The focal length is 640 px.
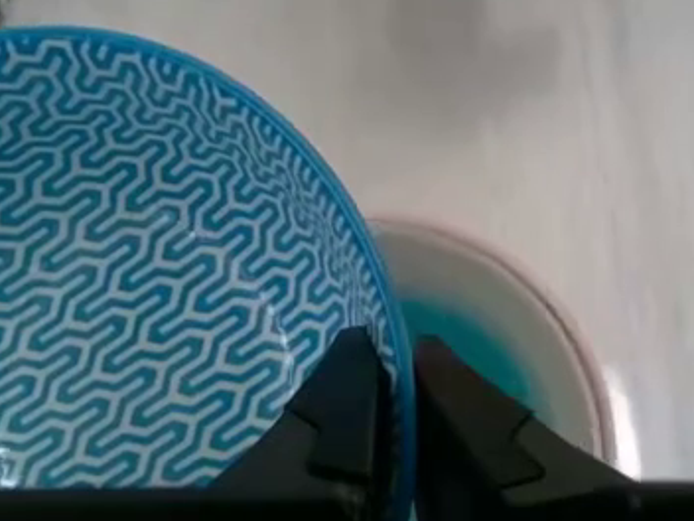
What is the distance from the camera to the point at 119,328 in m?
0.130

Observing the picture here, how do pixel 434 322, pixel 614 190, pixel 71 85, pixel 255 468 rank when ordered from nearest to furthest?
1. pixel 255 468
2. pixel 71 85
3. pixel 434 322
4. pixel 614 190

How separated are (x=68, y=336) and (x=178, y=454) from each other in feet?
0.110

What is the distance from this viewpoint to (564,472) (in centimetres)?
6.3

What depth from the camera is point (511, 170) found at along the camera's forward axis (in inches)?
15.91

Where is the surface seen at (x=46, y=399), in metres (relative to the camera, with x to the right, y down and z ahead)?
(-0.061, 0.028, 0.127)

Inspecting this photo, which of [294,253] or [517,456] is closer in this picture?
[517,456]

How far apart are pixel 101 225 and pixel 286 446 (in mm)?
82

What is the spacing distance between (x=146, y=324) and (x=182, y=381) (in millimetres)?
14

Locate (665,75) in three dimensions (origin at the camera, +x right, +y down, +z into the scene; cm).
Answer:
(20.3, -11.8, 41.0)

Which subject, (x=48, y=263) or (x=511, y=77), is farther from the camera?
(x=511, y=77)

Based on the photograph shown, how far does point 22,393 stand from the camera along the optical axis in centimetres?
12.7

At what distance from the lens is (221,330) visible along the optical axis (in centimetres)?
12.8

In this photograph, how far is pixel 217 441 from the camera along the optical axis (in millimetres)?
124

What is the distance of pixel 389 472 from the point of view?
3.36 inches

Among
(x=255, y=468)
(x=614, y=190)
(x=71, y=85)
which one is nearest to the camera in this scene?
(x=255, y=468)

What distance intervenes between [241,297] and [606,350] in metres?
0.280

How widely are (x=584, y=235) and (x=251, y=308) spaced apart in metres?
0.299

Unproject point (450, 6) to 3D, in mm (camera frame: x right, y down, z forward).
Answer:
(74, -183, 460)

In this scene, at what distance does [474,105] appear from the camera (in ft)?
1.401

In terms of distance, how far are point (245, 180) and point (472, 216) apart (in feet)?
0.957

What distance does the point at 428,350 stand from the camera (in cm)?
9.9

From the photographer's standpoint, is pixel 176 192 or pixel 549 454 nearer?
pixel 549 454
